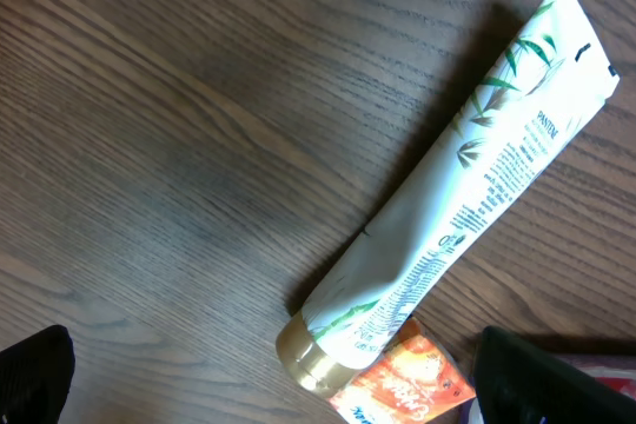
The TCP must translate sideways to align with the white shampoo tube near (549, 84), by 4.5 in right.
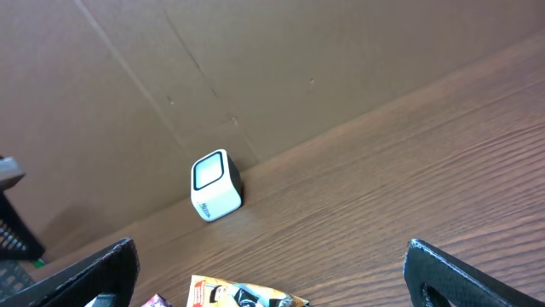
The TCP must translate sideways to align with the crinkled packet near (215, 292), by 2.3 in left.
